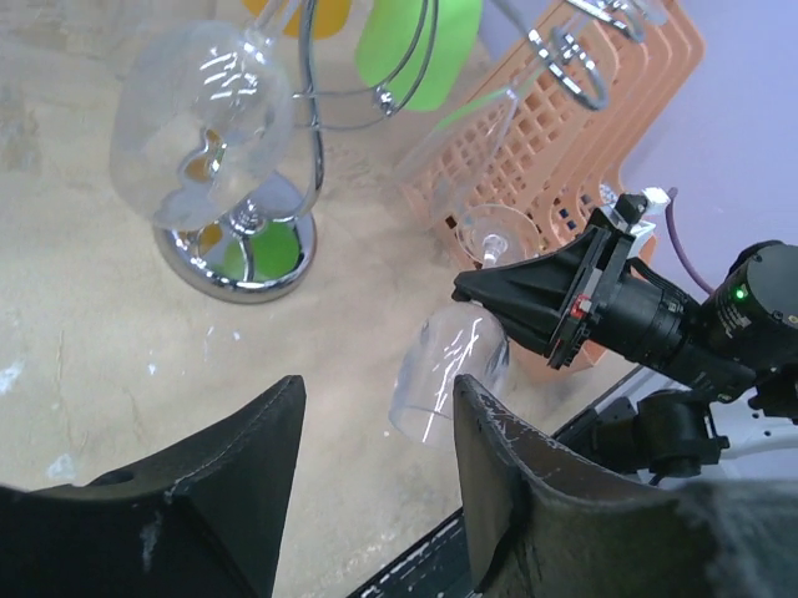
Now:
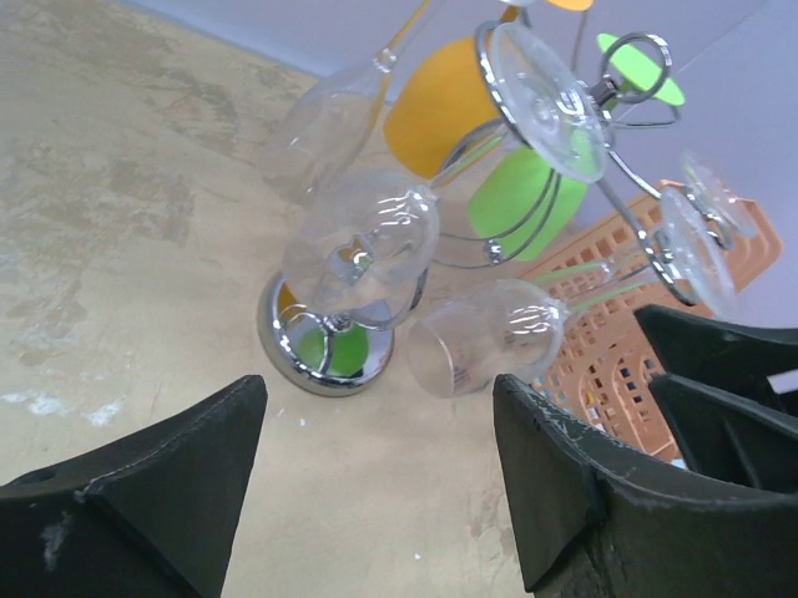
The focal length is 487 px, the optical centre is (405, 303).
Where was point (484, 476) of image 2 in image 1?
hidden
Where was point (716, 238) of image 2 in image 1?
[623, 29]
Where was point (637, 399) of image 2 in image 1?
[579, 235]
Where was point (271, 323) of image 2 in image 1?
[173, 242]
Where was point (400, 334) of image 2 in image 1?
[319, 218]
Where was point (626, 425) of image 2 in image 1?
hidden
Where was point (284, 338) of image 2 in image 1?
[196, 254]
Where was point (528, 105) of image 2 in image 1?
out of view
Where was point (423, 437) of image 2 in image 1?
[370, 322]
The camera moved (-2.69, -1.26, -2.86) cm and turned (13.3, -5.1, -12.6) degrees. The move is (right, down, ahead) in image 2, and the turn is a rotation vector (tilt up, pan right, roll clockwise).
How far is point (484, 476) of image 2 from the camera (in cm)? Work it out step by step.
Same point in image 1: hidden, so can't triangulate
Depth ≈ 53.7 cm
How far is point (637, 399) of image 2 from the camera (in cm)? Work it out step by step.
Same point in image 1: (579, 235)
Lens distortion: small
Corrected for the turn = (579, 235) rotated by (-13.3, 5.1, 12.6) degrees = (629, 394)
Disparity in x = 629 - 637 = -8 px, too small to triangulate
Depth ≈ 62.4 cm
